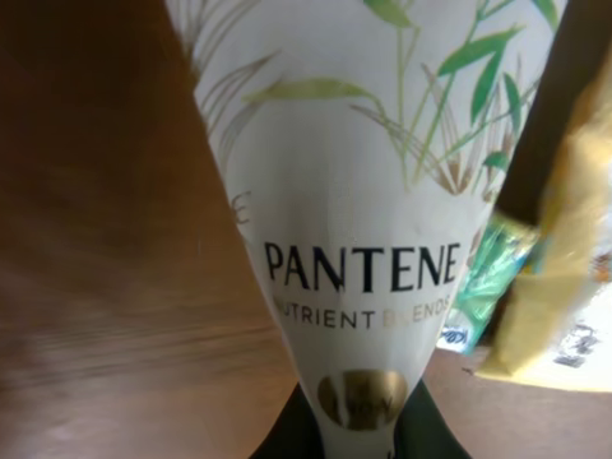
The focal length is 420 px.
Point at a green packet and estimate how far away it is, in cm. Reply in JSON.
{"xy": [509, 236], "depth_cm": 17.5}
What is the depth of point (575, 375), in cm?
19.8
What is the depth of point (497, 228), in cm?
17.5
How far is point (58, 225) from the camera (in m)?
0.178
